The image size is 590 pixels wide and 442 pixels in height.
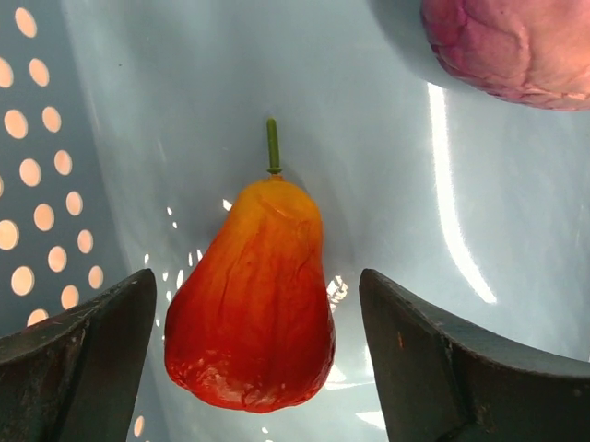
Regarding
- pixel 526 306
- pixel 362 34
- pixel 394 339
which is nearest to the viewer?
pixel 394 339

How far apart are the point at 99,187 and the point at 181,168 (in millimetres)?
34

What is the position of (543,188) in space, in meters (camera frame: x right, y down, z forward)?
(0.088, -0.012, 0.146)

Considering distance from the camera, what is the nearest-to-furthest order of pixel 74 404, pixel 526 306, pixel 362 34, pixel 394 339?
pixel 74 404
pixel 394 339
pixel 362 34
pixel 526 306

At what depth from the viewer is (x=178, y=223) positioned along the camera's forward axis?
0.161 metres

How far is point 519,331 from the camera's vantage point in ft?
0.545

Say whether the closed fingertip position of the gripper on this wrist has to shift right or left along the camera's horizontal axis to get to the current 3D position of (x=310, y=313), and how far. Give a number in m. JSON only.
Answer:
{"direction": "right", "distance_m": 0.018}

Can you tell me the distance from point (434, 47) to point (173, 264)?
0.125m

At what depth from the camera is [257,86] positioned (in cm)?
14.1

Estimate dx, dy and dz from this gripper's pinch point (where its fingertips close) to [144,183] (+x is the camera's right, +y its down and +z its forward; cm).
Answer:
(-4.7, -3.6, 0.8)

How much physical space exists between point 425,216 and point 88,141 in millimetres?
131

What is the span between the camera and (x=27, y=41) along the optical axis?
0.119 m

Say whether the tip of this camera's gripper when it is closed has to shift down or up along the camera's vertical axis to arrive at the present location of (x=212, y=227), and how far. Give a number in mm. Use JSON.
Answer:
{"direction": "up", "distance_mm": 19}

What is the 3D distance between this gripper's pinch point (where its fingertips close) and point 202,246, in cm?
3.1

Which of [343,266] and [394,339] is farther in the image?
[343,266]

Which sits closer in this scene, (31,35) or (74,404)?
(74,404)

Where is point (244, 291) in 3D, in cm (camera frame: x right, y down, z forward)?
(-1.5, 2.1, 11.8)

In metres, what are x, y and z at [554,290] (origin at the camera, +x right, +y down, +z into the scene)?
(0.100, 0.027, 0.159)

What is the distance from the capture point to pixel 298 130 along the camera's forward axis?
0.477ft

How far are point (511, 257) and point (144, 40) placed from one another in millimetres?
158

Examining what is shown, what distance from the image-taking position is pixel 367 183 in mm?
150

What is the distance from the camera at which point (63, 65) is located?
13.4 centimetres

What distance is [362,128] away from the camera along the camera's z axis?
0.472 ft

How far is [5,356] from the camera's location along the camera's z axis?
6.7cm

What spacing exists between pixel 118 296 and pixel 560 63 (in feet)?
0.394

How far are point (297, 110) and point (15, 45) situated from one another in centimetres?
9.1

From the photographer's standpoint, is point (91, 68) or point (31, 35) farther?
point (91, 68)
